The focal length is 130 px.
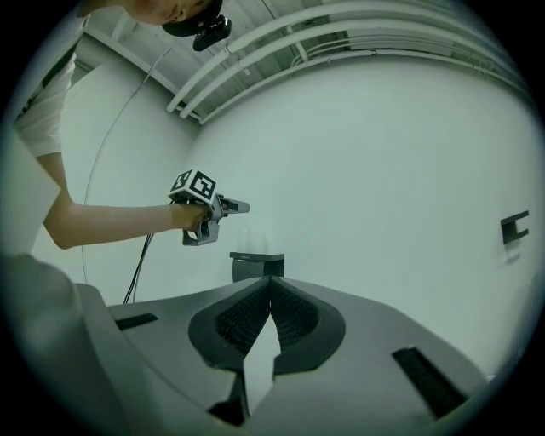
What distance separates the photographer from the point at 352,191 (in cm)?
38.4

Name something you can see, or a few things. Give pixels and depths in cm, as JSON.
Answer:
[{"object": "holder", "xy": [255, 264], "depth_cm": 37.4}]

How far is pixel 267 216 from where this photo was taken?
507mm

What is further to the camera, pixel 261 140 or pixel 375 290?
pixel 261 140

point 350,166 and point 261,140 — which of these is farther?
point 261,140

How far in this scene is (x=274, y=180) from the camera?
0.539 metres

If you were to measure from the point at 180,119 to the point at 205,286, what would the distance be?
1684 mm

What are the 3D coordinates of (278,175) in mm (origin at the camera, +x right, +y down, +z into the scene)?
(19, -174, 538)

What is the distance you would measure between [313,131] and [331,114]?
0.470 feet

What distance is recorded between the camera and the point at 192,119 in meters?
1.199

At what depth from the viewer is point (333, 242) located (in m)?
0.375

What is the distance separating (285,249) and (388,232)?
0.336m

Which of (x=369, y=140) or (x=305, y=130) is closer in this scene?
(x=369, y=140)

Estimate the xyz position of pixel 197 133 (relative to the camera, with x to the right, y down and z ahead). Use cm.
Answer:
(-92.8, -101.0, 126.5)

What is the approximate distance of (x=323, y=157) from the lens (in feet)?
1.518

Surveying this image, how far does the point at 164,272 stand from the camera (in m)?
0.826

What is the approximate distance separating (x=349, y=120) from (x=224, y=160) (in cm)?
74.0

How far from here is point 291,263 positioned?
0.416m
